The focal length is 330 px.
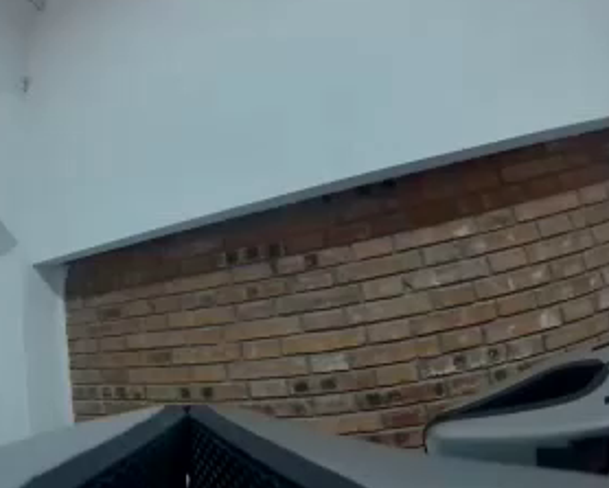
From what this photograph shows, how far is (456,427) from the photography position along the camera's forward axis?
156mm

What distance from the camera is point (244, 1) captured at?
1057 millimetres

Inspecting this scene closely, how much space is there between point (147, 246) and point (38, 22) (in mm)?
1566

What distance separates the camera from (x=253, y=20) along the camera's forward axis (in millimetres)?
1033

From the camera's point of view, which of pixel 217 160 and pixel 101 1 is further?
pixel 101 1

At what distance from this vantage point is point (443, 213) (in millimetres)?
999

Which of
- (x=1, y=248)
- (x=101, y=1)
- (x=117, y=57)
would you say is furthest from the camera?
(x=101, y=1)

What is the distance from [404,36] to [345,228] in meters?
0.617

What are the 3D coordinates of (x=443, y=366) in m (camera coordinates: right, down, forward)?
(0.395, 0.327, 0.918)

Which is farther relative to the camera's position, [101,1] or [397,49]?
[101,1]

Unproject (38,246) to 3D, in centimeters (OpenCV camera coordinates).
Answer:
(-96.8, 0.8, 95.2)

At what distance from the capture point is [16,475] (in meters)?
0.043

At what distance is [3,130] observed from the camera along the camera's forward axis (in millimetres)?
892

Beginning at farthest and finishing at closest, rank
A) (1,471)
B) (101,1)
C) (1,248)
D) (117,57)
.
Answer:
1. (101,1)
2. (117,57)
3. (1,248)
4. (1,471)

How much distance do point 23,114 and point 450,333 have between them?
176.8 centimetres

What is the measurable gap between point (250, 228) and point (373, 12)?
0.811 m

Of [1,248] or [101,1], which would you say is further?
[101,1]

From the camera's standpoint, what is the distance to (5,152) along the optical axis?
891 mm

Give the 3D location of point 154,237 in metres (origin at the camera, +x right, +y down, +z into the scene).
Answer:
(-0.472, -0.022, 0.978)

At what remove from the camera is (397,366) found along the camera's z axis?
0.927m

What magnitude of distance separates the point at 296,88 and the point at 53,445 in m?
1.041

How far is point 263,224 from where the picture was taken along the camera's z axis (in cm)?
104.2

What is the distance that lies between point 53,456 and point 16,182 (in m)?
1.378
